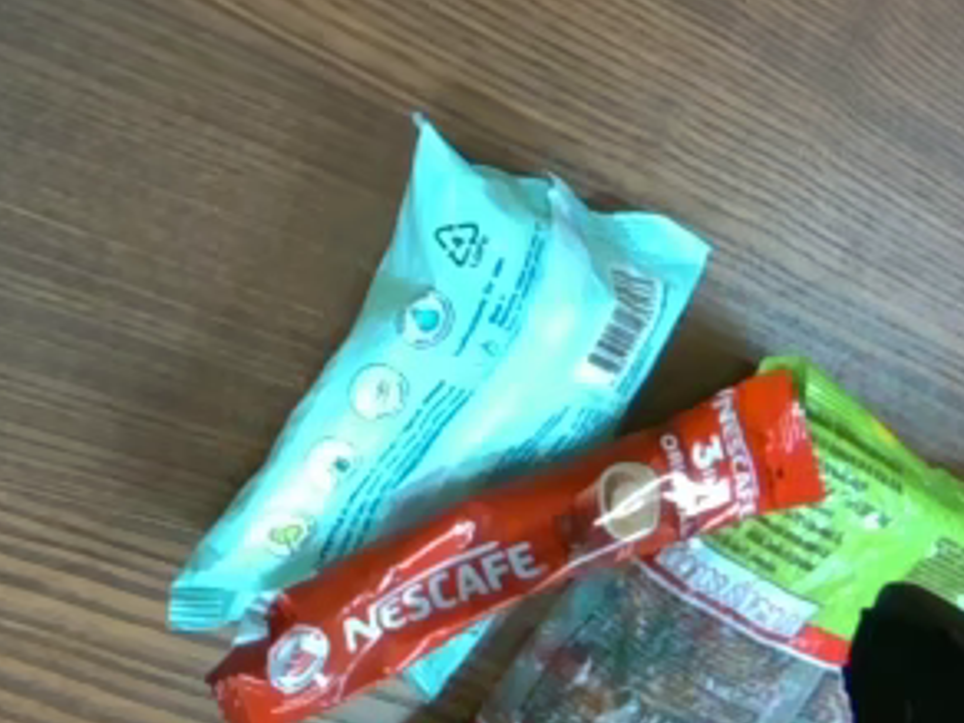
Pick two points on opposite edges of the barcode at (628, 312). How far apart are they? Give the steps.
Real size ~ 2.5 cm
Edges: (610, 382), (639, 274)
Size in pixels = sqrt((639 - 610)**2 + (382 - 274)**2) = 112 px
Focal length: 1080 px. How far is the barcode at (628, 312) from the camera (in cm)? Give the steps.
Depth = focal length * real size / size in pixels = 1080 * 2.5 / 112 = 24.1 cm
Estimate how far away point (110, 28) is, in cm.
22.3
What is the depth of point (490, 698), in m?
0.292
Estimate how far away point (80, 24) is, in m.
0.221
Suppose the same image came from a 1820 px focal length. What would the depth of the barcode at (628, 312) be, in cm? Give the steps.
Depth = focal length * real size / size in pixels = 1820 * 2.5 / 112 = 40.6 cm
